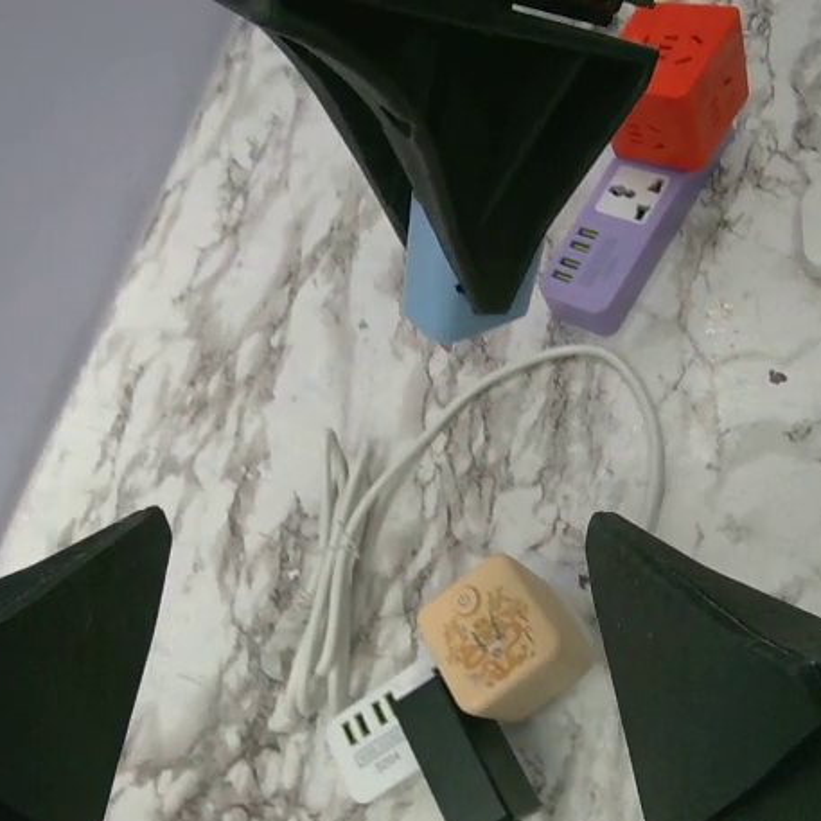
When the purple power strip at column 600, row 270 is moved to the white power strip at column 369, row 744, does it go right or left in the photo?
Left.

To close up the space between the gripper and the black adapter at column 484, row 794, which way should the gripper move sideways?
Right.

Determine whether the black adapter is down or up from the purple power strip at column 600, row 270 in the image.
Down.

